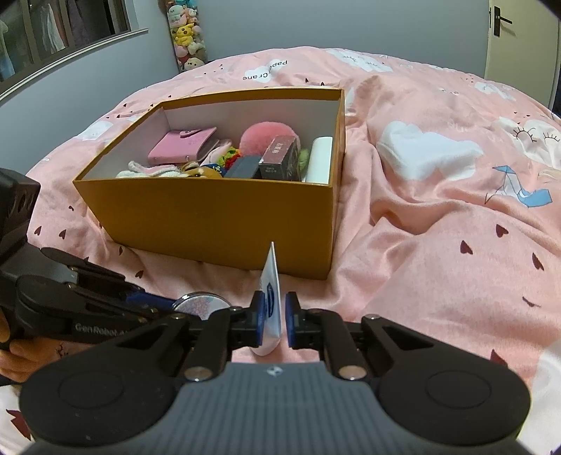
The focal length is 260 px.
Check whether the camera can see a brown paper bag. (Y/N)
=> N
Locate a rumpled pink bedspread with one point.
=> [438, 217]
Is the separation between the open yellow box at pixel [210, 214] and the camera under 20 inches? (Y/N)
=> Y
